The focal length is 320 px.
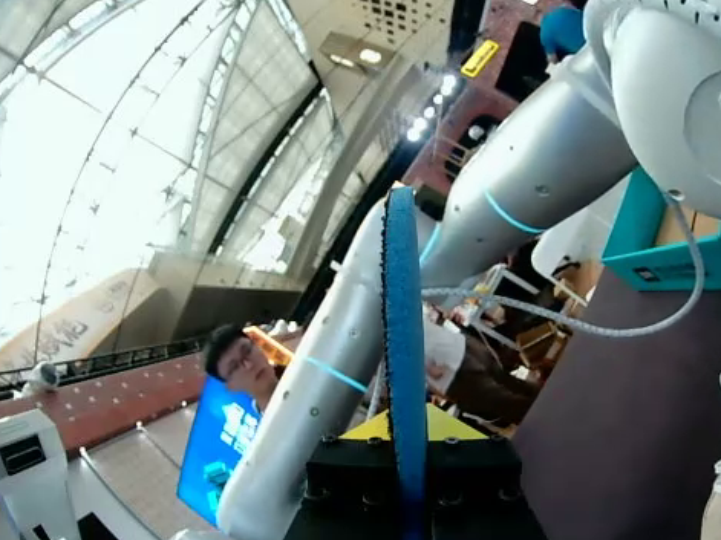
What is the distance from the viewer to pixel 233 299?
6183 mm

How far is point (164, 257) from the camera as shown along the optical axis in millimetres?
4407

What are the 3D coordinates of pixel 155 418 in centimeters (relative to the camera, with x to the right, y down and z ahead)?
(-218.6, 143.8, 257.0)

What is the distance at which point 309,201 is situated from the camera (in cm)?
684.6

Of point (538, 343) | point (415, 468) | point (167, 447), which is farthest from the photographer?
point (167, 447)

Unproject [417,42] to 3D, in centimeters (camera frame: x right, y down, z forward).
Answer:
(91.0, -460.2, 523.5)

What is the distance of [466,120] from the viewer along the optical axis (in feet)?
20.001

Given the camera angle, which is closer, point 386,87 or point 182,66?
point 182,66

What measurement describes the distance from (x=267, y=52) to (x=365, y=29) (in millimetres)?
2112

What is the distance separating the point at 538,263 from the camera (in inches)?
57.67

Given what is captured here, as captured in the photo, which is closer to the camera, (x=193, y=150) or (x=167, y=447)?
(x=167, y=447)

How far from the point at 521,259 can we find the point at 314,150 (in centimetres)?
513.5

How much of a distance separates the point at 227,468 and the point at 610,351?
162.4 centimetres

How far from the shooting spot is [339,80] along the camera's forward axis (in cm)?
593.0

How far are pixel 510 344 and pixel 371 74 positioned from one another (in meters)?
5.888

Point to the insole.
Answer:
(403, 369)

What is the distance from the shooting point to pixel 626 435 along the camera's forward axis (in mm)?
372

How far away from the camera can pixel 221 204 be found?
522.1cm
